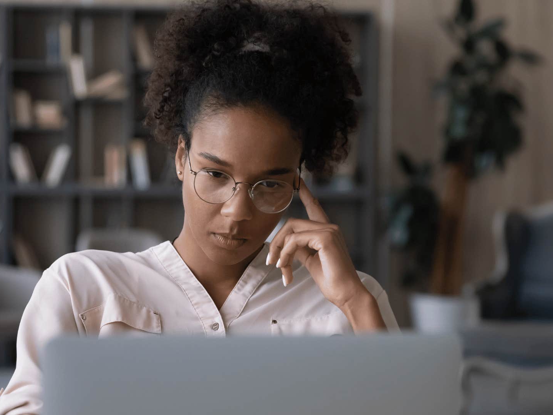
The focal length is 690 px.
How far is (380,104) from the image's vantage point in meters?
5.03

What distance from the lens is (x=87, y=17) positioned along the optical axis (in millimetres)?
4737

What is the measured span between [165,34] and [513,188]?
4.38 m

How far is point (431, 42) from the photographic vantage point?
505 centimetres

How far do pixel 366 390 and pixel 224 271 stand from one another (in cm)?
72

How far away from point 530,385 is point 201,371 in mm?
4227

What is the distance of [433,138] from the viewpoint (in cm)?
507

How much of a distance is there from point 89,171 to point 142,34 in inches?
39.9

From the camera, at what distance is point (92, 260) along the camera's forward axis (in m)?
1.11

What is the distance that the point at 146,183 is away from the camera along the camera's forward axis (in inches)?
181

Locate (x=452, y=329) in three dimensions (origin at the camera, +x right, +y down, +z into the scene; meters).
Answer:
(1.08, 0.75, 4.26)

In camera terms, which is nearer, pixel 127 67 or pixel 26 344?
pixel 26 344

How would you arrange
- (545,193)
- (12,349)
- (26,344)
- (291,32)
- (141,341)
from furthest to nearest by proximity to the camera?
1. (545,193)
2. (12,349)
3. (291,32)
4. (26,344)
5. (141,341)

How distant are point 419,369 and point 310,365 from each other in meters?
0.09

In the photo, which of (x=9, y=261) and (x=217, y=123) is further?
(x=9, y=261)

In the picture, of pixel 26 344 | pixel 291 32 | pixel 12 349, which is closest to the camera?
pixel 26 344

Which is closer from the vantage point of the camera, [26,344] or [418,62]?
[26,344]

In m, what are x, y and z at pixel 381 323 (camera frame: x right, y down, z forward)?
(0.16, 0.18, 1.07)

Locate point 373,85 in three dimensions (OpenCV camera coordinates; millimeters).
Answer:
(663, -832, 4709)

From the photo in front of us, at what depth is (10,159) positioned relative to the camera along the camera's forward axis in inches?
177

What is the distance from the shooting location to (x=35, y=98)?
471cm

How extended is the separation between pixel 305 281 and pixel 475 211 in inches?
163

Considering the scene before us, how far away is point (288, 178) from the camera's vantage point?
3.73 ft
